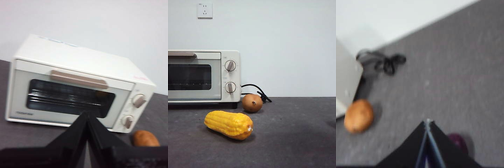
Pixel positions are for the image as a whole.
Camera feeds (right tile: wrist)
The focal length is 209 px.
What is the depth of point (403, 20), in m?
0.801
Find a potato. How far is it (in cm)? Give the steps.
Pixel: (359, 116)
Edges: (359, 99), (359, 132)
Size in the image = 132 − 99 = 33 px
Physical size ≈ 8.0 cm
Depth = focal length × physical size ÷ size in the image = 209 × 8.0 ÷ 33 = 50.7 cm
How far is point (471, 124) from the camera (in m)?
0.379
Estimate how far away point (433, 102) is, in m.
0.466
